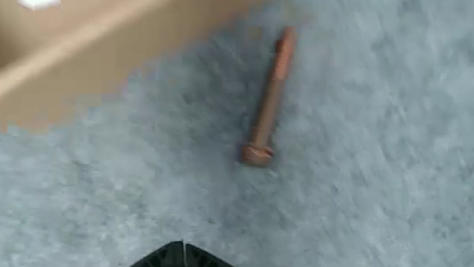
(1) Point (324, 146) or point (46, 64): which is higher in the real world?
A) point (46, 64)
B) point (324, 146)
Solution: A) point (46, 64)
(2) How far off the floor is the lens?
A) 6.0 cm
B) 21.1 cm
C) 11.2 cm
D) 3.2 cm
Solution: B) 21.1 cm
